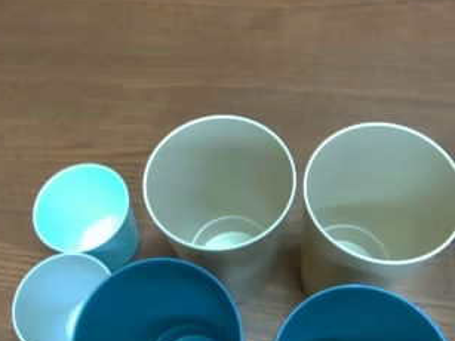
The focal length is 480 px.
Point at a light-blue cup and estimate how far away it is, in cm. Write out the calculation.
Position in the image: (85, 218)
Endpoints: (39, 194), (137, 228)
Apparent size = sqrt((137 - 39)^2 + (228 - 194)^2) = 104 px
Physical size ≈ 8.3 cm
Depth = focal length * physical size / apparent size = 480 * 8.3 / 104 = 38.3 cm
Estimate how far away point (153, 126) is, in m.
0.507
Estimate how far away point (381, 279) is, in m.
0.282
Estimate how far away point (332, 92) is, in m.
0.508
